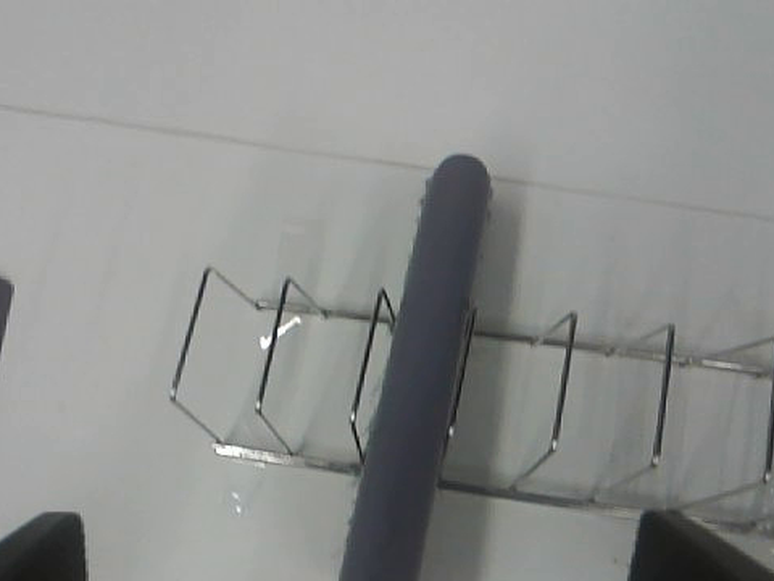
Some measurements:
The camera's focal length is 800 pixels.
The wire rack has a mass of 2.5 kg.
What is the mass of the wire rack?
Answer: The wire rack has a mass of 2.5 kg.
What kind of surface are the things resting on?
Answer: They are on a smooth, pale grey or white surface with a thin line running across it.
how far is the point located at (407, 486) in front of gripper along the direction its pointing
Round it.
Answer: ~7 inches
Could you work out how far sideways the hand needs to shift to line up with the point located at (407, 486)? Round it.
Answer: Right by 1 inch
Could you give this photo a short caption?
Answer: A dark rod lying across a metal wire rack on a pale surface.
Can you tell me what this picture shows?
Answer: It shows a wire rack with a row of bent metal loops on a pale surface, a long dark round-ended bar crossing over it, and dark gripper tips at the lower corners.
